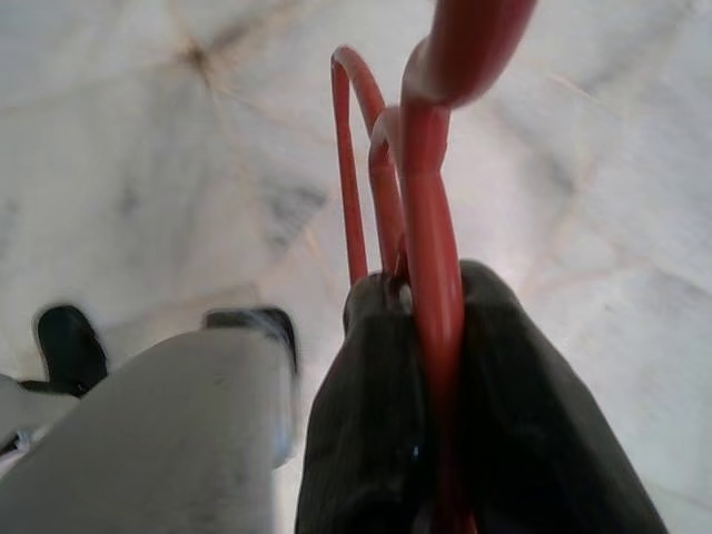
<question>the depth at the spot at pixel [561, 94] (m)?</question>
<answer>roughly 0.618 metres</answer>
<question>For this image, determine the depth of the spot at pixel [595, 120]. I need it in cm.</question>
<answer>roughly 61.9 centimetres</answer>
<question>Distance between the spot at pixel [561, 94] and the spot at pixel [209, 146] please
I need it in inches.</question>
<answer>roughly 19.2 inches</answer>
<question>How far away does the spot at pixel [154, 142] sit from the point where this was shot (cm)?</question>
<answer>roughly 59.8 centimetres</answer>
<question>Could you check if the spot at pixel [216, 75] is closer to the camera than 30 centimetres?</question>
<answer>no</answer>
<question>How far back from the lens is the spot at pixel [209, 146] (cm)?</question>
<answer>roughly 60.0 centimetres</answer>
